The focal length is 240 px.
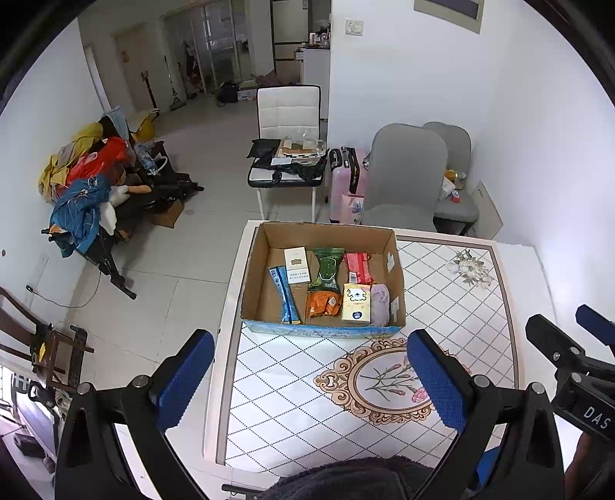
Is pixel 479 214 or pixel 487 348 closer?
pixel 487 348

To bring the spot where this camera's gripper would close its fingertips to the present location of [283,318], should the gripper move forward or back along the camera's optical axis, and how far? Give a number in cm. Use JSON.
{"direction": "forward", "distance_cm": 38.3}

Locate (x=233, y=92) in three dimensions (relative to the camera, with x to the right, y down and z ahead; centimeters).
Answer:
(-119.0, -266.8, 287.3)

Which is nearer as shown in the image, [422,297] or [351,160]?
[422,297]

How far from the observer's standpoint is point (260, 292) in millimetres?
579

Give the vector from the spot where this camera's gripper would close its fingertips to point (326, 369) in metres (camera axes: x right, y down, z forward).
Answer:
(0.039, 0.208, 0.361)

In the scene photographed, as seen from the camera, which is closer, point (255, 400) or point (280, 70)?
point (255, 400)

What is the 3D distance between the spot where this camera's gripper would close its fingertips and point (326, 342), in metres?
0.425

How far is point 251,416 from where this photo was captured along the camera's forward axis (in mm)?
431

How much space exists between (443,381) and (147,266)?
6.150 feet

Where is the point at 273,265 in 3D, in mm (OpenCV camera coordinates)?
(-93, 11, 621)

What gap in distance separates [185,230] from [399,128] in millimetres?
1578

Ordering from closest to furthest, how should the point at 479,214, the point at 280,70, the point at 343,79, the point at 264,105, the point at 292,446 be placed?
the point at 292,446 → the point at 343,79 → the point at 479,214 → the point at 264,105 → the point at 280,70

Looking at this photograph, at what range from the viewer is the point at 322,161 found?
1272 millimetres

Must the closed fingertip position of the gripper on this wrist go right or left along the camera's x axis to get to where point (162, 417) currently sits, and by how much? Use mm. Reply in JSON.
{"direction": "left", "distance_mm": 49}

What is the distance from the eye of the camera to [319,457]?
38.0 cm

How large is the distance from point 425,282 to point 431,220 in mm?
653

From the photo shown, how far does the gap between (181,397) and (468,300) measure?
2.352ft

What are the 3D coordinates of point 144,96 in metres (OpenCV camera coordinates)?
(-2.985, -2.993, 2.672)

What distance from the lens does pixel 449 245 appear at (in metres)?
0.667

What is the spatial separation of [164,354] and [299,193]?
1495 millimetres

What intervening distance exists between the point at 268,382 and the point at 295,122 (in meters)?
1.434

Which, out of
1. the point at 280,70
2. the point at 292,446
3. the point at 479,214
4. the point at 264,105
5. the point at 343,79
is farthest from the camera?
the point at 280,70

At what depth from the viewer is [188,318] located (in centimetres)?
126.9

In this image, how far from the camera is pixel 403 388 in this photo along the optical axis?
0.459 metres

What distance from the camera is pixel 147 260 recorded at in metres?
1.486

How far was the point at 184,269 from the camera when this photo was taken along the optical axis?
1443mm
